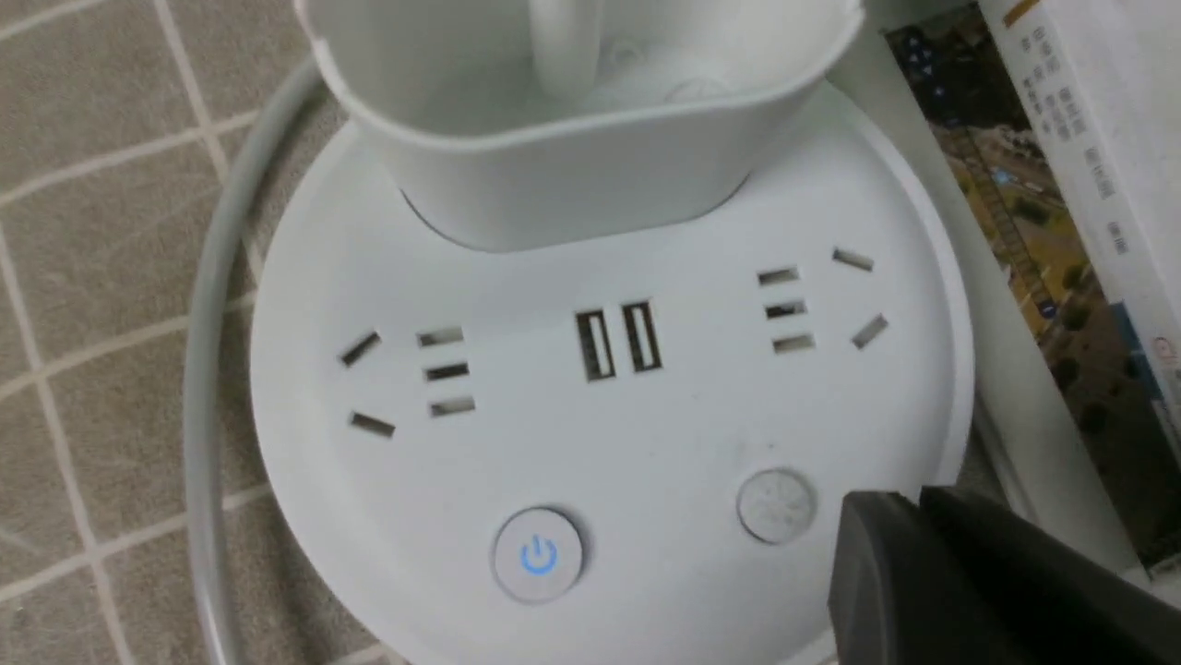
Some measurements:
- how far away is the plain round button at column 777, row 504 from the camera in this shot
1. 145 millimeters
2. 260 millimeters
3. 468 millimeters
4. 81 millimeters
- 1
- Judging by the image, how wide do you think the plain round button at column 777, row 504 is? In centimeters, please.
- 1.4 centimeters
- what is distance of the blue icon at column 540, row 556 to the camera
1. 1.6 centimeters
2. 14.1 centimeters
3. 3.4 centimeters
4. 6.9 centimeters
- 2
